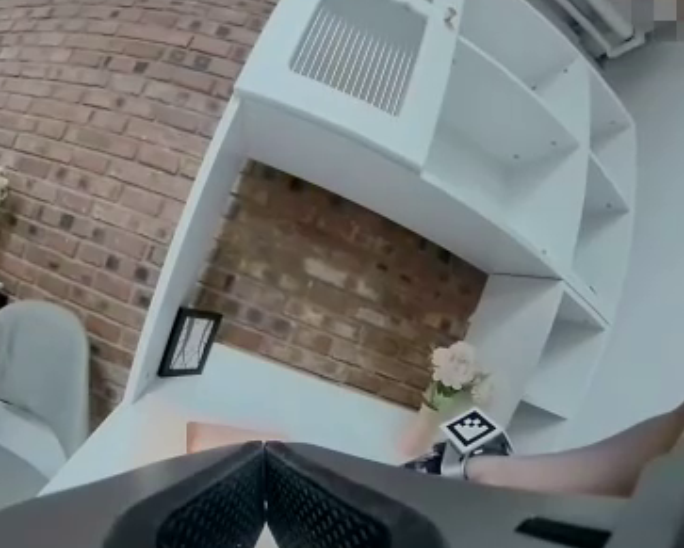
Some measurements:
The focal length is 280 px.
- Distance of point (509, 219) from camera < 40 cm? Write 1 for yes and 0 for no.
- 0
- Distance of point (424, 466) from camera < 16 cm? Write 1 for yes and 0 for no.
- 0
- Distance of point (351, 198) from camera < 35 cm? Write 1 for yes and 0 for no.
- 0
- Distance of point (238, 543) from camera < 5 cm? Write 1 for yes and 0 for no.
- 0
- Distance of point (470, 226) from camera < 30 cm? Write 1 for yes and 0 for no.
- 0
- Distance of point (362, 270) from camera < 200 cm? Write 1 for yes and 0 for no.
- 1
